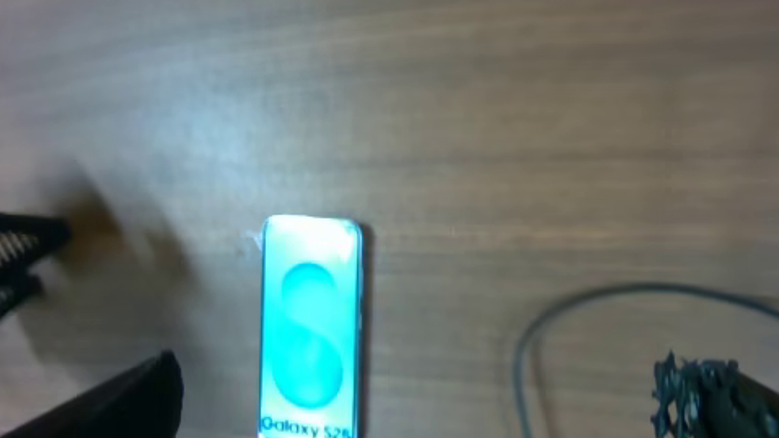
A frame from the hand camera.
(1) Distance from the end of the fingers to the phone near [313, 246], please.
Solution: about 10.1 inches
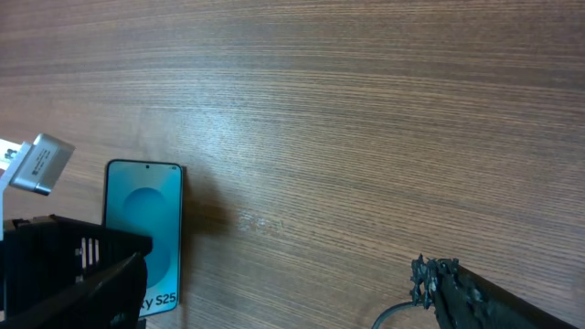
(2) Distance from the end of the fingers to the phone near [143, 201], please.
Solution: about 8.6 inches
